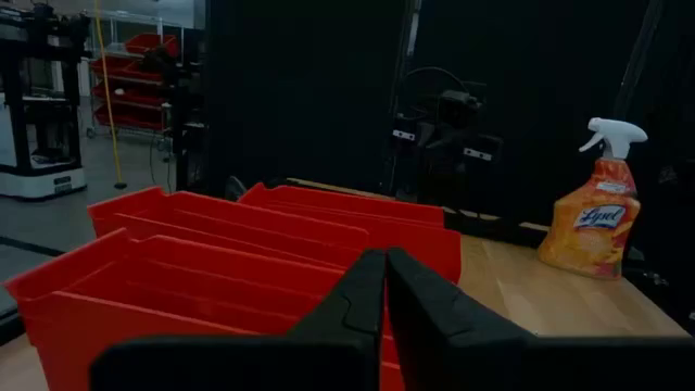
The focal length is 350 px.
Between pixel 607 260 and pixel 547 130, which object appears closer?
pixel 607 260

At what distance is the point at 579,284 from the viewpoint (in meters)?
0.603

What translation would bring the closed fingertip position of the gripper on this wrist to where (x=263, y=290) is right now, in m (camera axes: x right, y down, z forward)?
(-0.091, 0.066, 0.217)

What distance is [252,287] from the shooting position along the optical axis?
0.328m

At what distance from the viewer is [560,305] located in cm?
52.5

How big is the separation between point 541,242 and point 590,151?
0.205 m

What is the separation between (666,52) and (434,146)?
1.290m

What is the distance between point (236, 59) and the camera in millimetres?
1473

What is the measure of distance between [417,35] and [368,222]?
1.144 m

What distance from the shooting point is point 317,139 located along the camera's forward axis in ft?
4.902

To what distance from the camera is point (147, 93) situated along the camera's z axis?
432.9cm

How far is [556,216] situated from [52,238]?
2.866 meters

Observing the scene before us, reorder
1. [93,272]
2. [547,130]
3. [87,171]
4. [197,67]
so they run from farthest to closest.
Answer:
1. [87,171]
2. [197,67]
3. [547,130]
4. [93,272]

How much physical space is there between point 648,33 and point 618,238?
3.589 feet

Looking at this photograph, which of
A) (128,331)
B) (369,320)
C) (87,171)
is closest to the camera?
(369,320)

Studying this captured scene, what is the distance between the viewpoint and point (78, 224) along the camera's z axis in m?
2.538

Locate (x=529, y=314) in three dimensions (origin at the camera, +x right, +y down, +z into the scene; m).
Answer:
(0.252, 0.163, 0.490)

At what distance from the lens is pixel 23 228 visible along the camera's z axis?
2.366m

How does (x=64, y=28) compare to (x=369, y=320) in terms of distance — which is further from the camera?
(x=64, y=28)

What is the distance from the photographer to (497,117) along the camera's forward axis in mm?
1394

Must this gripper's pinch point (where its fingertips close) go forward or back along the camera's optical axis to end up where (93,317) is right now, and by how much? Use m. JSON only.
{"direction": "forward", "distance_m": 0.130}

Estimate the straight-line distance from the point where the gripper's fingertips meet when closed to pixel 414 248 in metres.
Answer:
0.372

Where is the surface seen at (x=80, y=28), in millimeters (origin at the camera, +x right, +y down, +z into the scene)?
(-2033, -1282, 2629)

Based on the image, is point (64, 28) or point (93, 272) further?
point (64, 28)

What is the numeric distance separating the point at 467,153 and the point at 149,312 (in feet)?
1.583

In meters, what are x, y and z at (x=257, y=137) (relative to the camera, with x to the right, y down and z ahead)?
(-0.403, -0.267, 1.538)

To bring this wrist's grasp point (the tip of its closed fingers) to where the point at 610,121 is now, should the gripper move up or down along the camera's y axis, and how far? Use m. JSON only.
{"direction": "up", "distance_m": 0.150}
